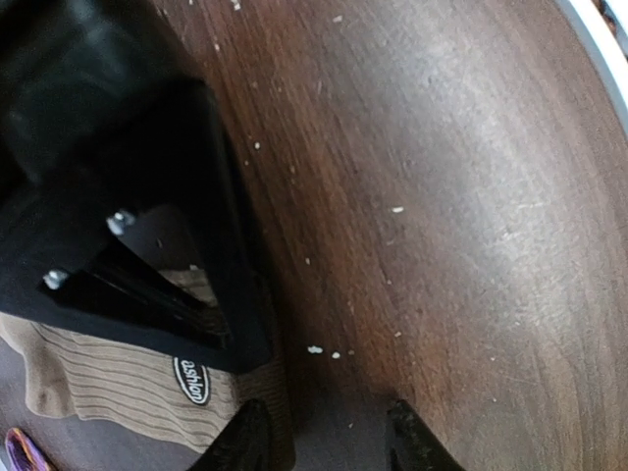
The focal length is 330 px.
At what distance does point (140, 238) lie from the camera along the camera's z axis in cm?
11.6

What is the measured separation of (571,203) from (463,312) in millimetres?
48

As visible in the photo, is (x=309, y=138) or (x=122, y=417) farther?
(x=122, y=417)

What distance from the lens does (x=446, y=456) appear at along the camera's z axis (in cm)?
6.0

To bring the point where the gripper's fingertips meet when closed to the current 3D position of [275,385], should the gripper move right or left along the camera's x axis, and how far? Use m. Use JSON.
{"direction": "left", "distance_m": 0.017}

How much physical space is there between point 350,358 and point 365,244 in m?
0.037

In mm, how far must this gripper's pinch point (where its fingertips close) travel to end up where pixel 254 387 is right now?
27

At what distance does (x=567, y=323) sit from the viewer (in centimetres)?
8.4

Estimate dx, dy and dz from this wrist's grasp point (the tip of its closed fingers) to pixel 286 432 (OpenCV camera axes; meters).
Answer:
(-0.014, 0.015, 0.013)

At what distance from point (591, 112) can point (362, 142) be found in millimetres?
77

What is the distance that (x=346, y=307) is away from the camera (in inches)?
3.96

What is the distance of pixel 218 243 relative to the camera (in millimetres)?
65

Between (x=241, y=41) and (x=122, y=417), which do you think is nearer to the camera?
(x=241, y=41)

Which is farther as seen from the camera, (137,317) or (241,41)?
(241,41)

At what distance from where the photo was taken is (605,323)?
8.1cm

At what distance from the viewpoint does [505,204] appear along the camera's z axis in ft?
0.282

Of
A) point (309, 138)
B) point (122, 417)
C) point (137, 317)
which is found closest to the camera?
point (137, 317)

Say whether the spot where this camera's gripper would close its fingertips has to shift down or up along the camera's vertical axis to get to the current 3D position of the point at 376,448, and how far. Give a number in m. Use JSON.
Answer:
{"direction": "down", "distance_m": 0.022}

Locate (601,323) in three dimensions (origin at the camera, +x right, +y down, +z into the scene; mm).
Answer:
(93, 26, 81)

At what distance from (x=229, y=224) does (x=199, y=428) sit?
9.9 cm

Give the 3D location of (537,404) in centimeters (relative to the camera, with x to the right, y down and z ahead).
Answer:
(7.5, 5.5, 8.9)

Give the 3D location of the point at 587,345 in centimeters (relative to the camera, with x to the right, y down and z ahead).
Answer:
(8.9, 3.4, 8.3)

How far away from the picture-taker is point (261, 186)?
10.2 cm

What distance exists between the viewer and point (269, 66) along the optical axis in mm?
97

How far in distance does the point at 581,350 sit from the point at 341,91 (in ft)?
0.380

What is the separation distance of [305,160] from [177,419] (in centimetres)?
11.6

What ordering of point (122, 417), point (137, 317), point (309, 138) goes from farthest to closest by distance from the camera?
point (122, 417) → point (309, 138) → point (137, 317)
